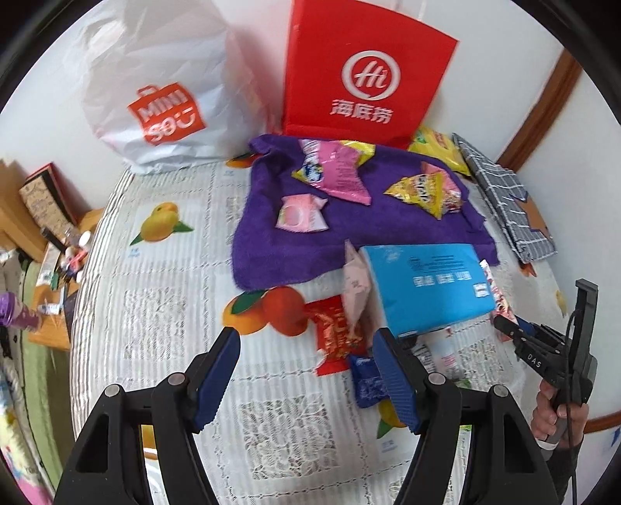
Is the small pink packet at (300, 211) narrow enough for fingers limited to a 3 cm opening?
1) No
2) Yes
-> 1
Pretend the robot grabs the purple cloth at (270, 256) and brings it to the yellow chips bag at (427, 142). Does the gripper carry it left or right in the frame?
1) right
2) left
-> 1
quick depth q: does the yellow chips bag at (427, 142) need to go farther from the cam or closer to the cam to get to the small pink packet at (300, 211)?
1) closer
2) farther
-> 1
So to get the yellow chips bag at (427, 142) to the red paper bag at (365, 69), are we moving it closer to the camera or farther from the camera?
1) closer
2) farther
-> 1
